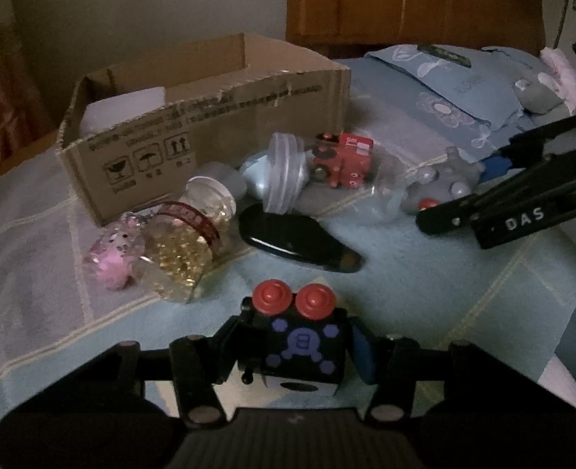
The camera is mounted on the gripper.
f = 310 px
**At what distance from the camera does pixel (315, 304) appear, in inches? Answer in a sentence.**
The scene depth at pixel (315, 304) is 5.2 inches.

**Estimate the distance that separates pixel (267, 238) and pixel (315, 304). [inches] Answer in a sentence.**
The 3D distance between pixel (267, 238) and pixel (315, 304) comes to 2.9 inches.

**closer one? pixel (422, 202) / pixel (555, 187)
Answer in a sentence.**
Comparing how far pixel (422, 202) and pixel (555, 187) are from the camera, the nearer is pixel (555, 187).

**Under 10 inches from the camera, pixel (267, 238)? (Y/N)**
Y

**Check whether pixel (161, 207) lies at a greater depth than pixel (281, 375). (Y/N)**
Y

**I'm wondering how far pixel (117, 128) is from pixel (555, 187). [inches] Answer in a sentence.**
Pixel (555, 187) and pixel (117, 128) sit about 9.8 inches from each other.

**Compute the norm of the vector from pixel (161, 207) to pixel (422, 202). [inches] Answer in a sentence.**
The distance from pixel (161, 207) to pixel (422, 202) is 6.6 inches.

